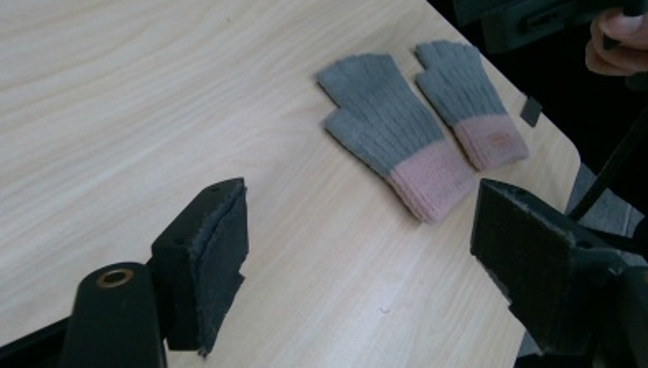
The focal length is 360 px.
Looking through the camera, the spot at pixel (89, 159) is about 21 centimetres away.
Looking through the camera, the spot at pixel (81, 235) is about 20 centimetres away.
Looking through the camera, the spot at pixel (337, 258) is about 25 centimetres away.
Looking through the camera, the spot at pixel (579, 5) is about 18 centimetres away.
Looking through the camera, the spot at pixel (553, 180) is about 38 centimetres away.
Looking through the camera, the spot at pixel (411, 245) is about 27 centimetres away.
